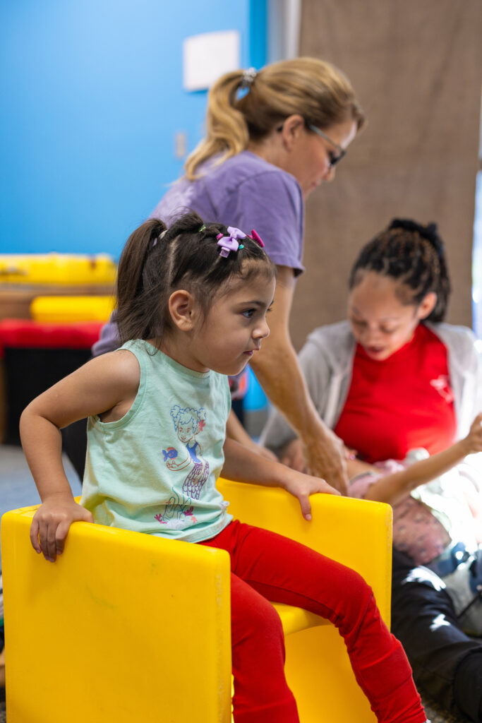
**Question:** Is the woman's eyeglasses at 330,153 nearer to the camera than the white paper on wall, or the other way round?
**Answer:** woman's eyeglasses

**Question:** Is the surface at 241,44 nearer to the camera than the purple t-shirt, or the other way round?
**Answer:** purple t-shirt

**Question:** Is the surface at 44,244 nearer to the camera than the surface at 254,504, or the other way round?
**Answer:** surface at 254,504

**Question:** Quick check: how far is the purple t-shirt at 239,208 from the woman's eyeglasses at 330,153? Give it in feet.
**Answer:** 0.9

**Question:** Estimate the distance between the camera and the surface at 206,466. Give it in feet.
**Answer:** 5.4

